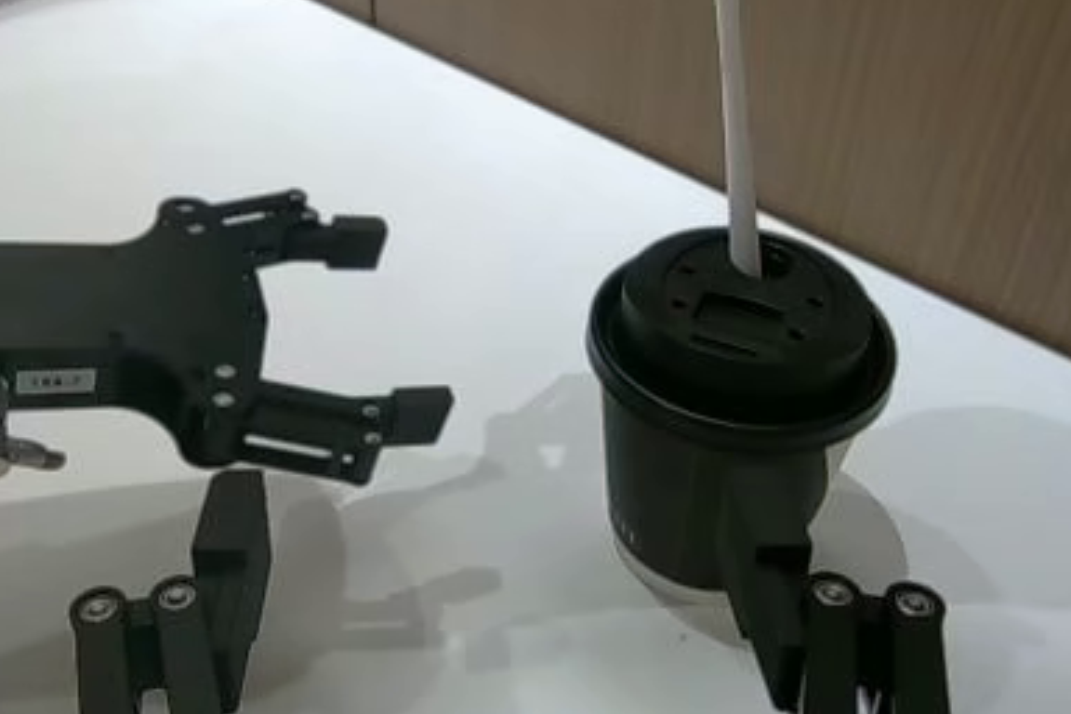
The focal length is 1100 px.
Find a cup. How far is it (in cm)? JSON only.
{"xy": [734, 444], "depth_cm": 31.2}
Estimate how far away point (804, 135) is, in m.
0.514
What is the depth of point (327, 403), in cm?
31.0
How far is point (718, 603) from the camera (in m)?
0.365
